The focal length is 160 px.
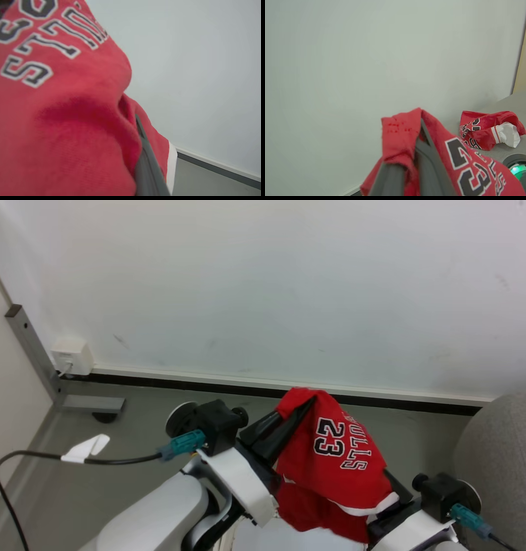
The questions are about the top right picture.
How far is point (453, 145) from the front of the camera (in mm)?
102

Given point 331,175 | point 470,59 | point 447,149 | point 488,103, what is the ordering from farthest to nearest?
1. point 488,103
2. point 470,59
3. point 331,175
4. point 447,149

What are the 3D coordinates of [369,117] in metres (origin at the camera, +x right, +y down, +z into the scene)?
(-0.113, 0.086, 0.712)

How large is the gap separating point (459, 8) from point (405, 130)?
98.4cm

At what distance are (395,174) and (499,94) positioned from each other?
1620 mm

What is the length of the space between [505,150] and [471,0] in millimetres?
835

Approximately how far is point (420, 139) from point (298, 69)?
1.823 feet

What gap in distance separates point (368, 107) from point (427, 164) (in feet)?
2.105

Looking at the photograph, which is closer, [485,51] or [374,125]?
[374,125]

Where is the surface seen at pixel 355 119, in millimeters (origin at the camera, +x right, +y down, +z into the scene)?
(-162, 88, 679)

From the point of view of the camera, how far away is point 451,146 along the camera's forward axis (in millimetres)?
101

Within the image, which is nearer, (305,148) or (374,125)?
(305,148)

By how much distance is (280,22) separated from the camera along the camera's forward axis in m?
0.484

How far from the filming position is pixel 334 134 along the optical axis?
641 millimetres

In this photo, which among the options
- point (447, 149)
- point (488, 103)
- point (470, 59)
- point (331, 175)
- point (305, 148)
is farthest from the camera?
point (488, 103)

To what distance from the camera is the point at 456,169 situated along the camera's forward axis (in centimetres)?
9.4

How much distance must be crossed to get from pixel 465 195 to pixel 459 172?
13mm

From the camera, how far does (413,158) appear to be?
0.262 ft

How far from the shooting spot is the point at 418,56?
2.585ft

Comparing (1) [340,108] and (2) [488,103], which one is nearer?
(1) [340,108]

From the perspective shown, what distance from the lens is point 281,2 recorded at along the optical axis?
0.474m

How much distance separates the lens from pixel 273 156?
54.1 centimetres

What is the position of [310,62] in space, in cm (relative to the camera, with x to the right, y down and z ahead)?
(-27.3, -11.5, 54.8)
